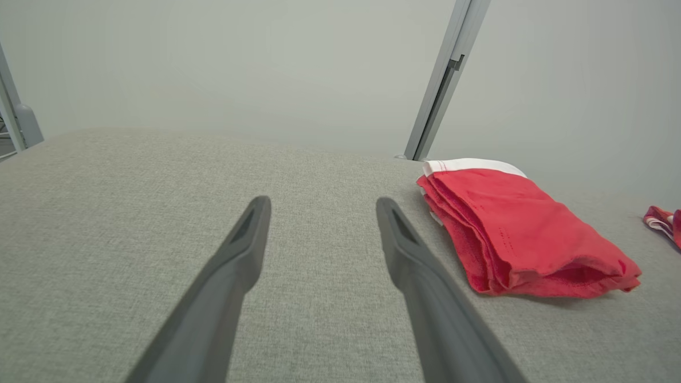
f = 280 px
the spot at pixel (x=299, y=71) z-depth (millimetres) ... 628
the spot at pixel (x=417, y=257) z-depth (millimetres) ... 78
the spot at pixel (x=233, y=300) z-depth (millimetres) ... 70
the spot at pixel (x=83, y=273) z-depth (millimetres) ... 185
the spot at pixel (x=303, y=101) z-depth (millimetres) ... 665
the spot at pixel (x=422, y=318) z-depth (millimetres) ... 68
